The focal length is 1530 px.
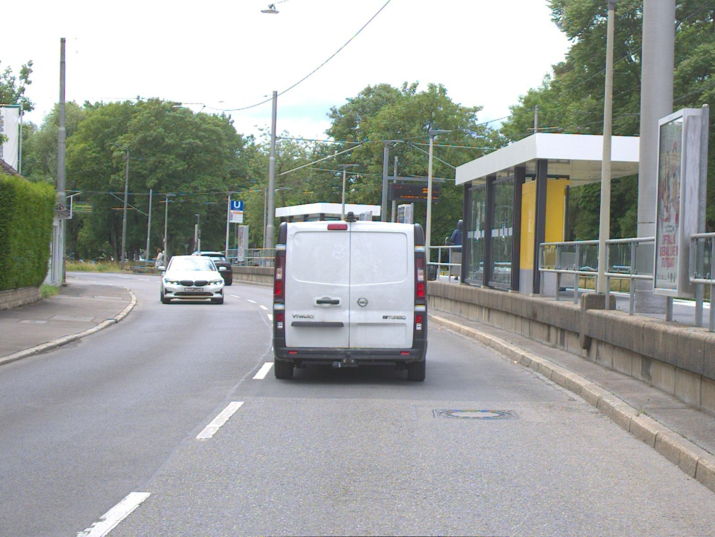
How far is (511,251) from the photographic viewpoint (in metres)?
30.9

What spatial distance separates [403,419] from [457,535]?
5834mm

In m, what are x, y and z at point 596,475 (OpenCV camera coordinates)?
(1.69, 1.45, 10.80)

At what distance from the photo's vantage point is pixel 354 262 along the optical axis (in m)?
17.6

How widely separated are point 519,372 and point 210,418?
712 centimetres

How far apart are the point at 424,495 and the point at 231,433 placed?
11.7 ft

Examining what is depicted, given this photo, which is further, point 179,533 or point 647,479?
point 647,479

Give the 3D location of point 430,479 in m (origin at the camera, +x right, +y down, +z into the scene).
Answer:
(0.50, 1.44, 10.55)

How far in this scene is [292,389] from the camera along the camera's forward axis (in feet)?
57.0

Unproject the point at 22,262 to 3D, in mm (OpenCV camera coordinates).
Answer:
(-7246, -137, 33207)

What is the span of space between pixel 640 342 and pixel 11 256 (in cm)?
1944

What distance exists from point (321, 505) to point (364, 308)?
324 inches

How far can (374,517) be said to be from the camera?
352 inches

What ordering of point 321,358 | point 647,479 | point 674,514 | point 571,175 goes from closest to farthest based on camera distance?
point 674,514 < point 647,479 < point 321,358 < point 571,175

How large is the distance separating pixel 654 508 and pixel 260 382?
9.02 meters

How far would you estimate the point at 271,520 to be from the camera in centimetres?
878

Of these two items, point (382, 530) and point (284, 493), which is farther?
point (284, 493)

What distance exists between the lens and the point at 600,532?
866 centimetres

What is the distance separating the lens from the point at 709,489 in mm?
10202

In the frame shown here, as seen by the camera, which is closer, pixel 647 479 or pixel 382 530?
pixel 382 530

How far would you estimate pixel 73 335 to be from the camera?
1045 inches

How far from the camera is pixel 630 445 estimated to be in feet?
40.9

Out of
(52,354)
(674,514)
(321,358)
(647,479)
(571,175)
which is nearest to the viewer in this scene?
(674,514)
